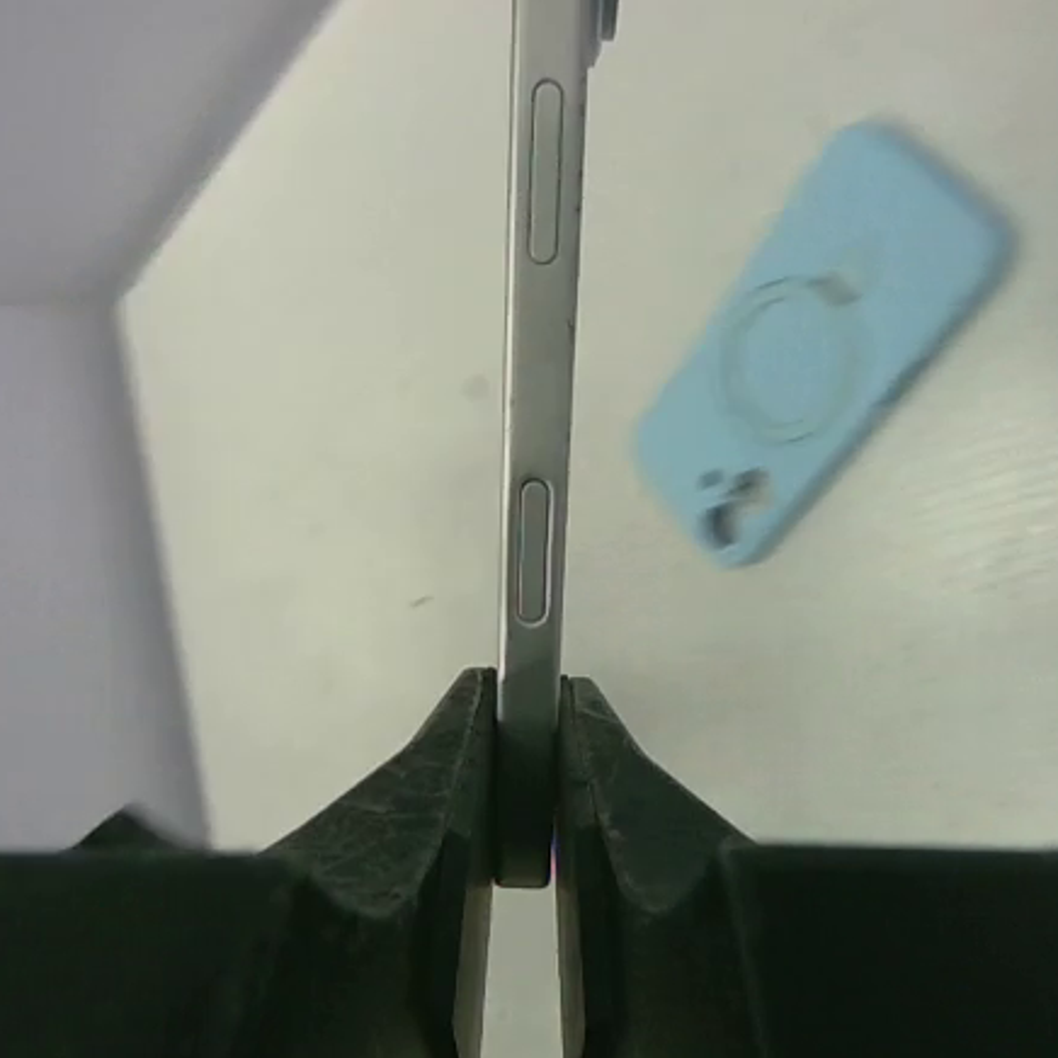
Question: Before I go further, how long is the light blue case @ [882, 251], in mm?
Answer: around 154 millimetres

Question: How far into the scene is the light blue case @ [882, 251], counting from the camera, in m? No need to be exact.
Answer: Roughly 0.31 metres.

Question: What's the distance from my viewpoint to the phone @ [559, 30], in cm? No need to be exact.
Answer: The camera is 10 centimetres from the phone @ [559, 30].

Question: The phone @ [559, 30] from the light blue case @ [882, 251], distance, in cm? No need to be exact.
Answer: About 24 centimetres apart.

